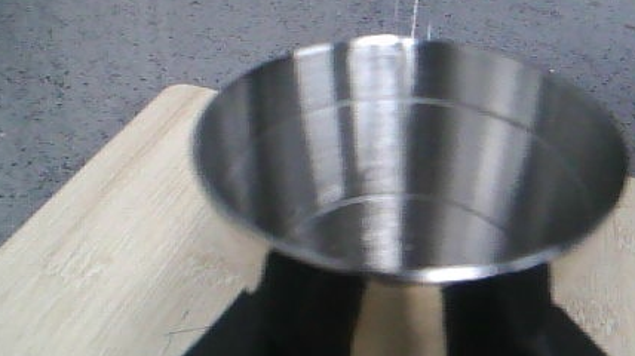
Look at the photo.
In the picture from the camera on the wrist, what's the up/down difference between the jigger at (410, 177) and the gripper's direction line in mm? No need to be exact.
up: 22
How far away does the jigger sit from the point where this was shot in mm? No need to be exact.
107
